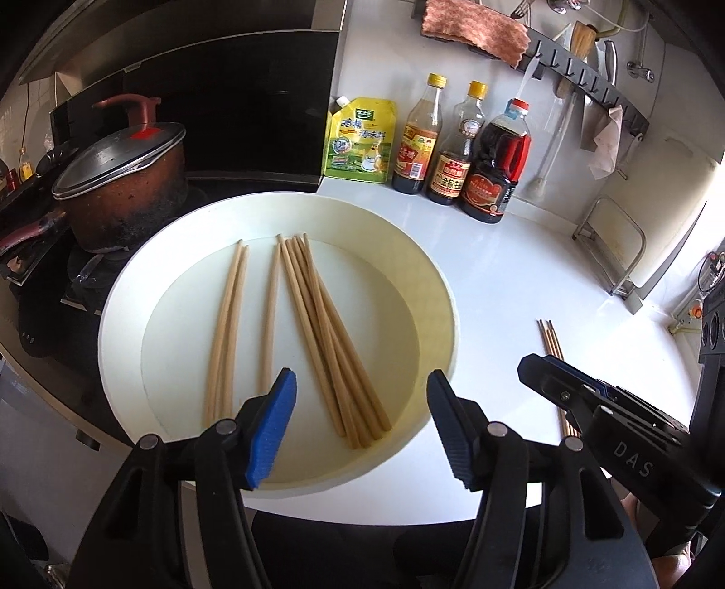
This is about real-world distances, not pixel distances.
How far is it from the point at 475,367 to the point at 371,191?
0.371 m

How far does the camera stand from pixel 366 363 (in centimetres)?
23.0

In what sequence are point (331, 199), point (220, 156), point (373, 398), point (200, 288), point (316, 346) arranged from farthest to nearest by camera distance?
point (220, 156), point (331, 199), point (200, 288), point (316, 346), point (373, 398)

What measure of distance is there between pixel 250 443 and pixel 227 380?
14.6 centimetres

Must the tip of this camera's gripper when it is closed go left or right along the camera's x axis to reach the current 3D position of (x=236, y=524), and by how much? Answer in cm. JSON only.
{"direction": "left", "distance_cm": 2.6}

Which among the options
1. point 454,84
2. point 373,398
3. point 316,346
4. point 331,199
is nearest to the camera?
point 373,398

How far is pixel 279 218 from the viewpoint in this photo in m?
0.302

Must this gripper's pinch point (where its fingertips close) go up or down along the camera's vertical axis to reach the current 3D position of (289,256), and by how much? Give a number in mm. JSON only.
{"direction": "up", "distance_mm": 87}

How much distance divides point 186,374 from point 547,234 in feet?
2.371

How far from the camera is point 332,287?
0.279m

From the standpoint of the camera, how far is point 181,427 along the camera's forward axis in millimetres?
161

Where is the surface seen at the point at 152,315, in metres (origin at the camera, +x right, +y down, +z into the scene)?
(-0.207, 0.011, 0.218)

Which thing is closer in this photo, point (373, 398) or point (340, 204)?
point (373, 398)

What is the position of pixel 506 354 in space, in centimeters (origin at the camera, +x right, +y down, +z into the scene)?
(17.0, 5.9, 29.1)

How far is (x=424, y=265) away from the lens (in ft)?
0.821

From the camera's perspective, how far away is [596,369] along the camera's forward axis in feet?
0.973

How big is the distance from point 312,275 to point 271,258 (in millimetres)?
59

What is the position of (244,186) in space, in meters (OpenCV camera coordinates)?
(-0.218, -0.219, 0.453)

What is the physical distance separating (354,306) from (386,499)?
7.01 inches

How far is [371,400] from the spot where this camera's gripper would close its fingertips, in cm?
8.5

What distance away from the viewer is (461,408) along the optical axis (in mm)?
85

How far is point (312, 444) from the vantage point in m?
0.177

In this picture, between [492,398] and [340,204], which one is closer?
[492,398]

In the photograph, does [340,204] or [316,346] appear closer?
[316,346]

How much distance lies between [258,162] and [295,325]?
15.43 inches

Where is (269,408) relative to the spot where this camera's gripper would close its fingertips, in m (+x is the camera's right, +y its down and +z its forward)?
(-0.031, 0.000, -0.046)

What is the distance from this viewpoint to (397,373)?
0.749ft
